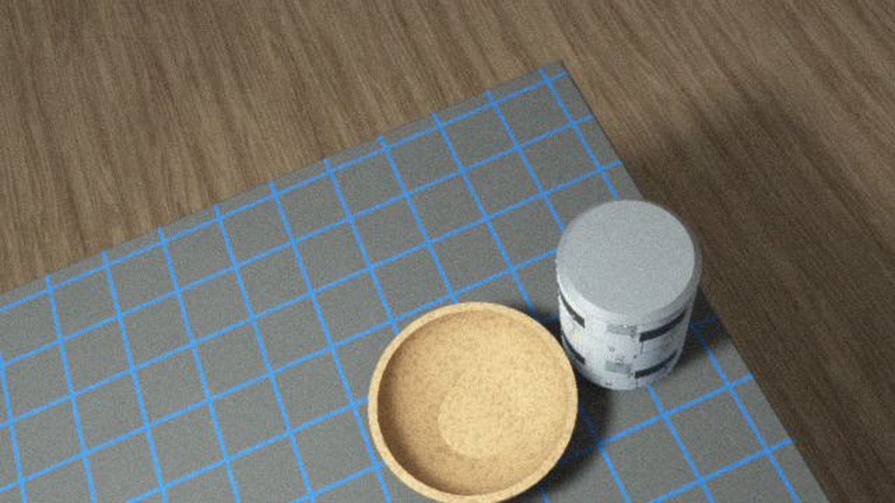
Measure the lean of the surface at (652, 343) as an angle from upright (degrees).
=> Approx. 0 deg.
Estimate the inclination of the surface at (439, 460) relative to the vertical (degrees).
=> Approx. 53 deg.
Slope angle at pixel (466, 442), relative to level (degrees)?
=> Approx. 0 deg.
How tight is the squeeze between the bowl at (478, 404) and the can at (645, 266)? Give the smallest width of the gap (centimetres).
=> Approx. 0.6 centimetres.
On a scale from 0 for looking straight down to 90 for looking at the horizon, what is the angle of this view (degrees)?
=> Approx. 28 deg.
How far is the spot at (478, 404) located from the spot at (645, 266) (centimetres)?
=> Approx. 14.9 centimetres.
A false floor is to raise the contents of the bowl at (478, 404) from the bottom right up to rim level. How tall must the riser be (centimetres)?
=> Approx. 3.8 centimetres.
